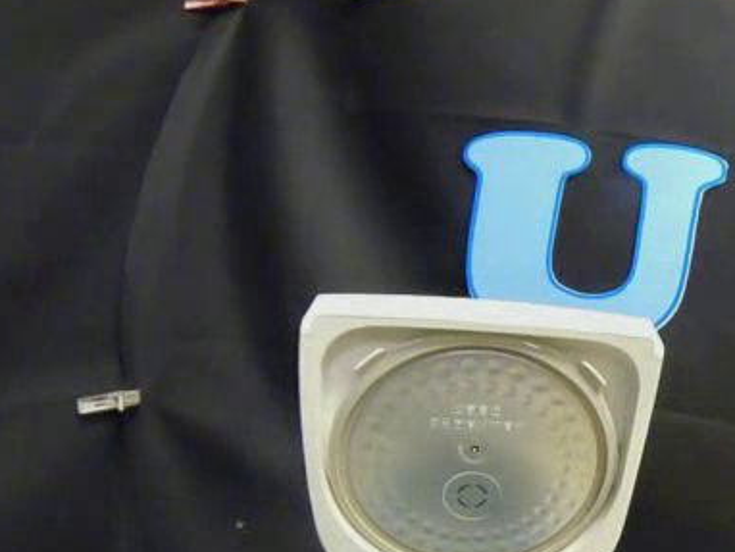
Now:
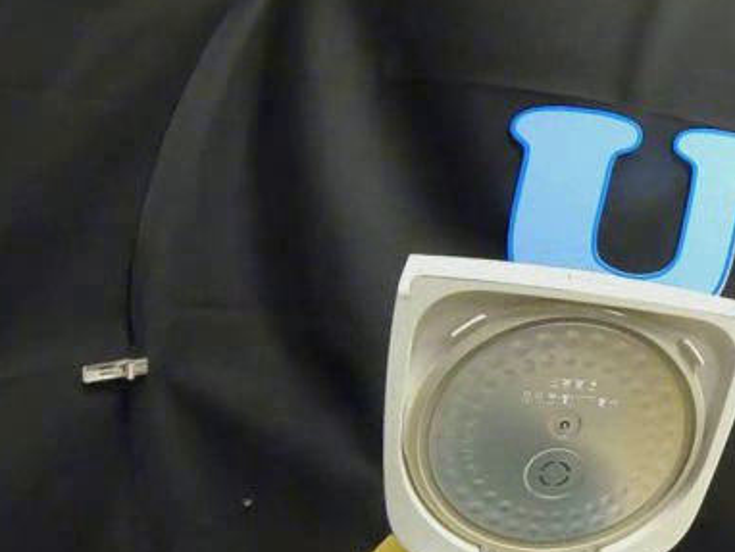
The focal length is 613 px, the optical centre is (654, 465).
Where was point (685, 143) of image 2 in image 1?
[635, 159]
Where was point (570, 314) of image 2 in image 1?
[467, 343]
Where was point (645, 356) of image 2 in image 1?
[546, 380]
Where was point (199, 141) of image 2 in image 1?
[178, 180]
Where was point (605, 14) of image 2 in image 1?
[550, 34]
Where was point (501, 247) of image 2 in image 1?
[460, 273]
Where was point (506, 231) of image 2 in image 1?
[465, 257]
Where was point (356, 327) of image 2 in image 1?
hidden
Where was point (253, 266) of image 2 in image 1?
[232, 299]
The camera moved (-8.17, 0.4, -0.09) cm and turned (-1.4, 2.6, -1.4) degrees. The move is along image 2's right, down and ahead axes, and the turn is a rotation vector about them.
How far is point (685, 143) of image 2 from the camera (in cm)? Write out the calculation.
Match in image 1: (635, 159)
Lens distortion: too large to triangulate
Depth by eye ≈ 64.6 cm
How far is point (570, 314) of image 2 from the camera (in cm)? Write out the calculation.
Match in image 1: (467, 343)
Lens distortion: too large to triangulate
Depth by eye ≈ 35.6 cm
